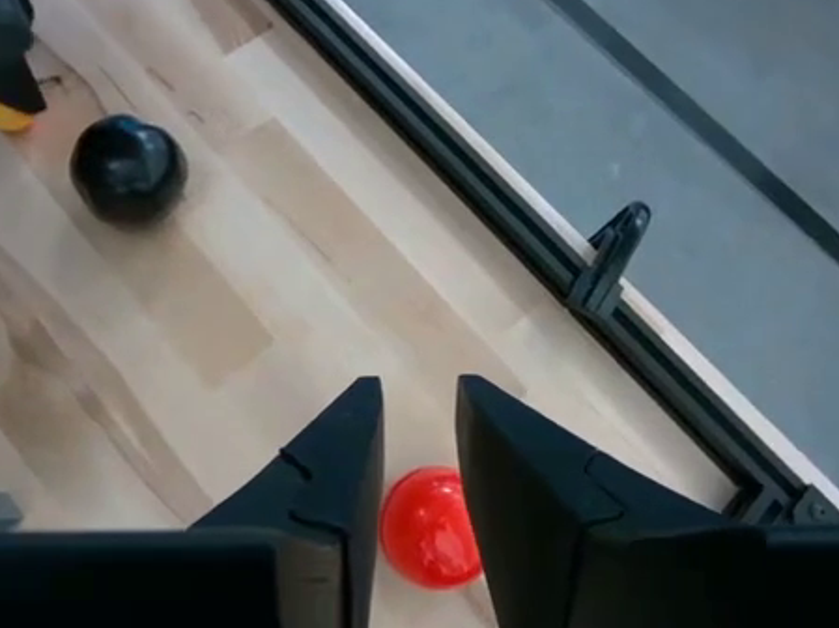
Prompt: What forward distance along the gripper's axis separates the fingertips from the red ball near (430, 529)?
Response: Around 123 millimeters to go.

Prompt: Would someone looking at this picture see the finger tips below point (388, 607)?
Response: No.

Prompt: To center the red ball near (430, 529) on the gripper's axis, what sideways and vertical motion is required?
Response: It's 14 millimeters right and 133 millimeters down in the gripper's frame.

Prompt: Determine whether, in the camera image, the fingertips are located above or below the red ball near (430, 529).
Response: The fingertips appear above the red ball near (430, 529) in the camera image.

